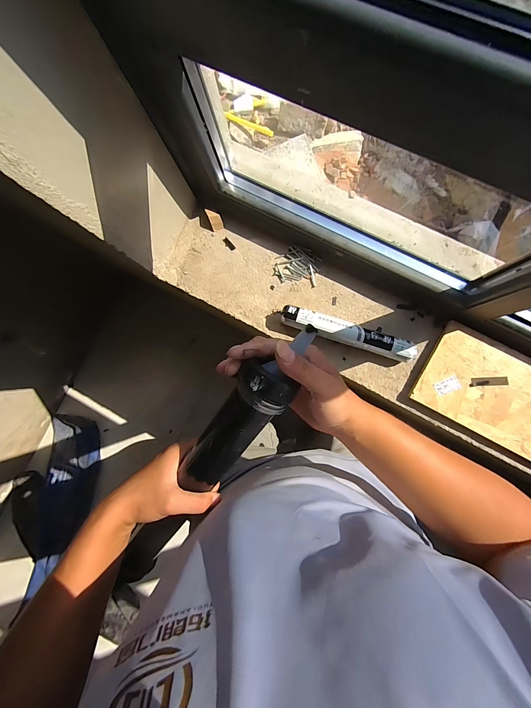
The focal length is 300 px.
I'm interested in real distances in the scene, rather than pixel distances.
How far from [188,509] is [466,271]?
0.71 meters

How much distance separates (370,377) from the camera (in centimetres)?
67.0

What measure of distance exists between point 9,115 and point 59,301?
1.32 meters

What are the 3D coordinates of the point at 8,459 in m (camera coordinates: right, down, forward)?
(-1.184, 0.488, 1.391)

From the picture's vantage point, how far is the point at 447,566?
22.1 cm

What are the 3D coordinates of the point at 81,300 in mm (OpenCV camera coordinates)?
(-959, -276, 1572)

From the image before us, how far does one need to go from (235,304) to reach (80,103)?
418 millimetres

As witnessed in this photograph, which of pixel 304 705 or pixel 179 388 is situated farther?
pixel 179 388

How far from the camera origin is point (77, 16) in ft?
1.10

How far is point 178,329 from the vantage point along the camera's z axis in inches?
86.57

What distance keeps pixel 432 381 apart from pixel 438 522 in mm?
371

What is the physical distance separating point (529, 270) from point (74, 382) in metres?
1.81

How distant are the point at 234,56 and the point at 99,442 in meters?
1.63

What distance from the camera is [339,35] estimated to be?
24.6 cm

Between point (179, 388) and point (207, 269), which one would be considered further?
point (179, 388)

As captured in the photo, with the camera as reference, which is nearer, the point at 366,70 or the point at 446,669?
the point at 446,669

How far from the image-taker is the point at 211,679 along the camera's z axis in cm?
17.2

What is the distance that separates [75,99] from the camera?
37.5 centimetres

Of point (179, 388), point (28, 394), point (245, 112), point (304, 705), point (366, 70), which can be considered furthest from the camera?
point (179, 388)

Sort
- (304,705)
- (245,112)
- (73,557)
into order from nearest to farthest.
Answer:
(304,705) < (73,557) < (245,112)

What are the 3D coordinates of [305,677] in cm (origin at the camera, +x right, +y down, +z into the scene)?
(2.2, 17.8, 16.6)

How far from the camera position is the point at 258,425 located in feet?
1.05

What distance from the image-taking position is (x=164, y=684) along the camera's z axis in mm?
175
